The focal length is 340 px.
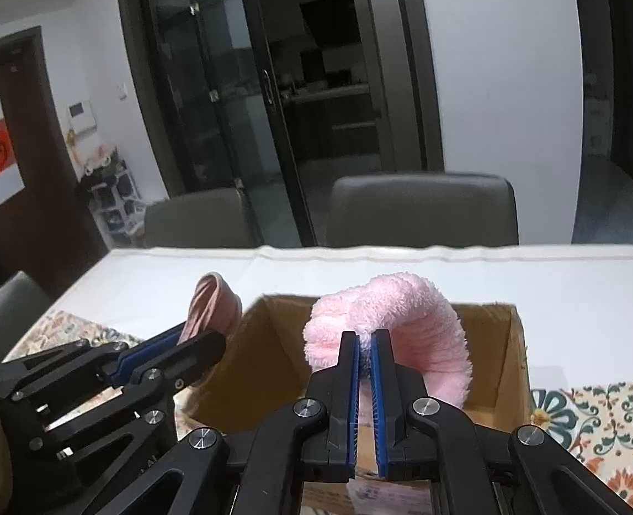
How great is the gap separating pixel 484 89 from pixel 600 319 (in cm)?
100.4

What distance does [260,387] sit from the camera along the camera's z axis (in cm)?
30.7

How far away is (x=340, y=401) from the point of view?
0.08 m

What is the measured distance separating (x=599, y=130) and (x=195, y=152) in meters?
3.42

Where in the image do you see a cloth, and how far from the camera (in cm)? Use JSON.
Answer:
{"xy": [606, 305], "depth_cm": 34.2}

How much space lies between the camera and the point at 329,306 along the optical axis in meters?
0.15

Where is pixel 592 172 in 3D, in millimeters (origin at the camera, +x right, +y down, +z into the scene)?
(2342, -739, 2146)

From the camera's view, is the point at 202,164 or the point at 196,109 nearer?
the point at 196,109

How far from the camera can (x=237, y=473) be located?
0.07m

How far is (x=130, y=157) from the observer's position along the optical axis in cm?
183.9

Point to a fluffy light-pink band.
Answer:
(413, 311)

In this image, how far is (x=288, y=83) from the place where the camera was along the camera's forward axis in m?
3.41

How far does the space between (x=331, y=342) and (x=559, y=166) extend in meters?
1.36

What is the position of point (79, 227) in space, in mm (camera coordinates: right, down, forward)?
(-1541, -179, 1803)

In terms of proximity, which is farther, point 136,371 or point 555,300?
point 555,300

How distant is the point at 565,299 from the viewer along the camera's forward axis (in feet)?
1.25

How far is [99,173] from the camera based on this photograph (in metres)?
1.75

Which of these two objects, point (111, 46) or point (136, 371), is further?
point (111, 46)

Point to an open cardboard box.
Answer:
(515, 356)

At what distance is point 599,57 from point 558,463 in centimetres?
369.6
